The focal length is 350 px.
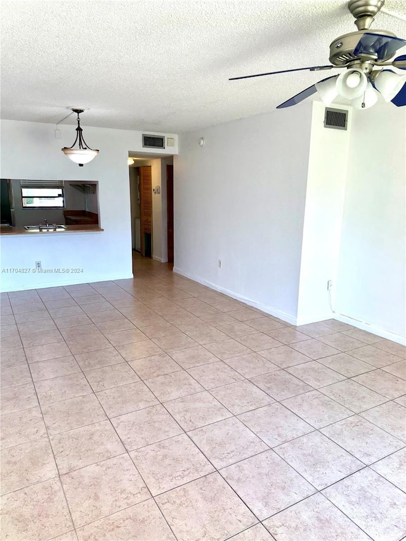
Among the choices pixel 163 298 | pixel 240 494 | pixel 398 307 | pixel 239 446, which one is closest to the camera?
pixel 240 494

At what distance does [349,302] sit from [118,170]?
12.9ft

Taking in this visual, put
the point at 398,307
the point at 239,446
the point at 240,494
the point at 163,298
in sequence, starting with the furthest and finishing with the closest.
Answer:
the point at 163,298, the point at 398,307, the point at 239,446, the point at 240,494

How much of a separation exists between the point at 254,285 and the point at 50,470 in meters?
3.22

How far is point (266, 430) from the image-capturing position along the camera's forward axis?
2.24 metres

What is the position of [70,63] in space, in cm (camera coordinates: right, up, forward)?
(-95, 150, 253)

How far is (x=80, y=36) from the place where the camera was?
2.08 metres

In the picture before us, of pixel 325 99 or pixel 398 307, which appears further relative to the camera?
pixel 398 307

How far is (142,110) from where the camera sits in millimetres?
4047

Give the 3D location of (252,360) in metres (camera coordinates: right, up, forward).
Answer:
(0.45, -0.82, 3.18)

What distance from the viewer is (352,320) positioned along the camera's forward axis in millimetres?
4047

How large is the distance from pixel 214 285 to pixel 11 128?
359 cm

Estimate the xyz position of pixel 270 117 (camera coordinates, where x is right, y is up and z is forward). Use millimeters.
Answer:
(774, 1759, 4012)

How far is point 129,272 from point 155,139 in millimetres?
2254

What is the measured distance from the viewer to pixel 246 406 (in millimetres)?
2496

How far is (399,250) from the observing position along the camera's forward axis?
3.44 meters

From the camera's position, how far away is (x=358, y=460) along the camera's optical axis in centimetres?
200

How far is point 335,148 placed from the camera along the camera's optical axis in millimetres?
3754

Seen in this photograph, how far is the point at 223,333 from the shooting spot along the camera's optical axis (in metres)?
3.77

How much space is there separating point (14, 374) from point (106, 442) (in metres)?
1.23

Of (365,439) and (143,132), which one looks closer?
(365,439)

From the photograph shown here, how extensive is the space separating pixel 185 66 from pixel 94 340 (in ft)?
8.50

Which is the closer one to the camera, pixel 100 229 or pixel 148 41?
pixel 148 41
